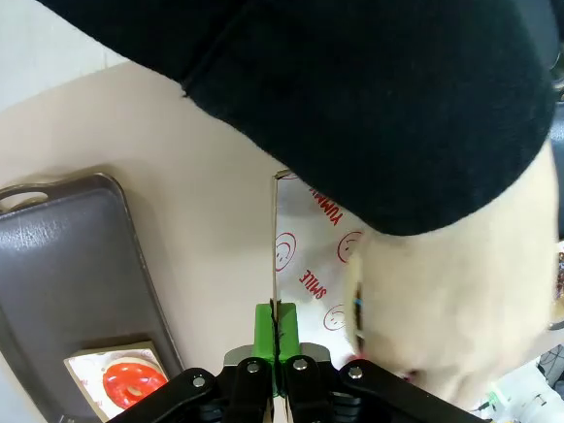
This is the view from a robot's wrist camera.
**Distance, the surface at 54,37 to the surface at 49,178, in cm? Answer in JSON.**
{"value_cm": 16.2}

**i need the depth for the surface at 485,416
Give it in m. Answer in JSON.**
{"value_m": 0.712}

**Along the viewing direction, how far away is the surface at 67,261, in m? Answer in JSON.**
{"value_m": 0.361}

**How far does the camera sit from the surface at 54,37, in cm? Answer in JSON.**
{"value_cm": 30.0}

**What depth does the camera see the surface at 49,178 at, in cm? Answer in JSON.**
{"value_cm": 33.6}

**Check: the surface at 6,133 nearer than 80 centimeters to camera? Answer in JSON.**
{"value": true}

